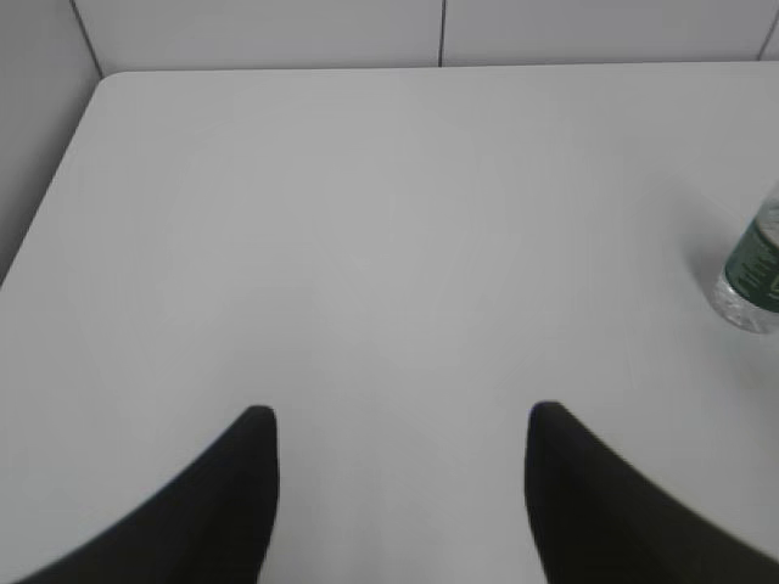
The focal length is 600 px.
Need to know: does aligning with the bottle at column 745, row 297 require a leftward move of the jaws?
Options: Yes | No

No

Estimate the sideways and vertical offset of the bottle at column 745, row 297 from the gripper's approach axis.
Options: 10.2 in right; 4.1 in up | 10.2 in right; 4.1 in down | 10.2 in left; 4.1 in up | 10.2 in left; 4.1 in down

10.2 in right; 4.1 in down

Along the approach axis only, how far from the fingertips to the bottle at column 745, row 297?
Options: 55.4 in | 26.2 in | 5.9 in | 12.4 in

12.4 in

